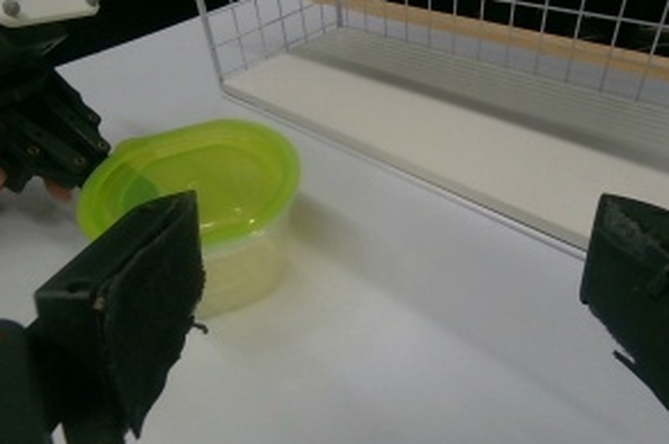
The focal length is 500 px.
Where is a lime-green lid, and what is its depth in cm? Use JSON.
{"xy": [227, 159], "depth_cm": 29.9}
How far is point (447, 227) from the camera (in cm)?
28.7
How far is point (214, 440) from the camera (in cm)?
20.0
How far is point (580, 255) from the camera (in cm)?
25.9
